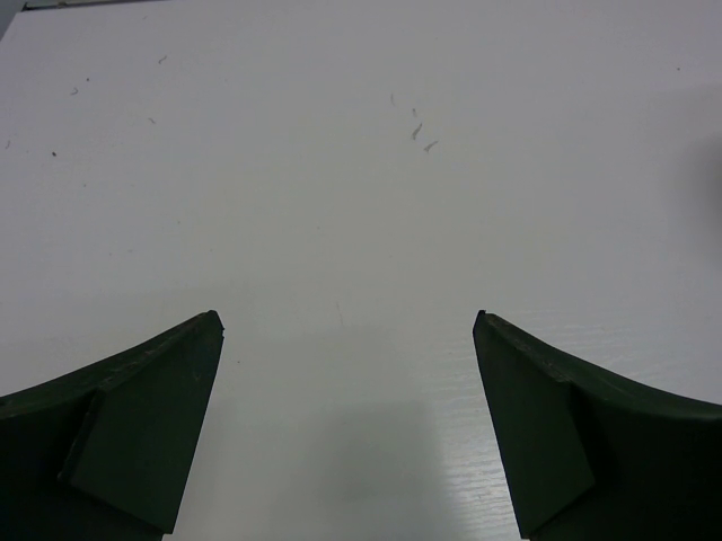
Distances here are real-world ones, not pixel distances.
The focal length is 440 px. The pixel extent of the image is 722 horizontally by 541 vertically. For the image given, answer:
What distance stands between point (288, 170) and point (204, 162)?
0.060m

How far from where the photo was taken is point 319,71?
358 mm

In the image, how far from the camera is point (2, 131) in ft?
1.091

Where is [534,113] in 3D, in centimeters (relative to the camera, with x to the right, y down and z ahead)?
(12.4, -11.6, 32.2)

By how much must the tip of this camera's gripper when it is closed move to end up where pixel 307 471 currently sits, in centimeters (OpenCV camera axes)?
(-1.9, 7.2, 5.0)

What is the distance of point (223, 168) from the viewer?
0.303 meters

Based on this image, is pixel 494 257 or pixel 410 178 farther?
pixel 410 178

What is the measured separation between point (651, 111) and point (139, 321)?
37.2cm

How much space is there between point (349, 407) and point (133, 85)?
1.042 ft

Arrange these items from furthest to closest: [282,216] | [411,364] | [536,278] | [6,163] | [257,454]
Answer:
1. [6,163]
2. [282,216]
3. [536,278]
4. [411,364]
5. [257,454]

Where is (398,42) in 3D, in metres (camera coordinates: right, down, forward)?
(0.029, -0.196, 0.377)

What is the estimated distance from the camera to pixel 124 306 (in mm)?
248

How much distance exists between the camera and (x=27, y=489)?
66 millimetres

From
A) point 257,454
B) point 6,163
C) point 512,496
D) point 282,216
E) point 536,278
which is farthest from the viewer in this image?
point 6,163

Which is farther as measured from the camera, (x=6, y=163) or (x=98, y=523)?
(x=6, y=163)

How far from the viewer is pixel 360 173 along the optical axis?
0.971ft

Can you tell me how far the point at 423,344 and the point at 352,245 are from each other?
74mm

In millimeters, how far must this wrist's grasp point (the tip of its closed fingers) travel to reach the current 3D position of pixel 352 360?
82

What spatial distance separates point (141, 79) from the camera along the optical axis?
36.2 centimetres

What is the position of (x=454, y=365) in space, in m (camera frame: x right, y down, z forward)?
(0.045, 0.048, 0.223)

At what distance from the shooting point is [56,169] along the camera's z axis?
1.011ft

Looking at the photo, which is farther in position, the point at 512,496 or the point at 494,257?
the point at 494,257

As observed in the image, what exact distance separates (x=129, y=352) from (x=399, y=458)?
0.444 feet

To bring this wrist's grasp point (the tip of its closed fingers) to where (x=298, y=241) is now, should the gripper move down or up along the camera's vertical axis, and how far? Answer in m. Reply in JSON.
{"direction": "up", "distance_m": 0.036}

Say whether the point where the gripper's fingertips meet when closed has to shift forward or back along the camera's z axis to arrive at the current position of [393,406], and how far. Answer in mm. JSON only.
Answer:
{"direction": "forward", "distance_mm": 64}

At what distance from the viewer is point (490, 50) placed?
0.366 m

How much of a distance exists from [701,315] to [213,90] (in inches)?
14.27
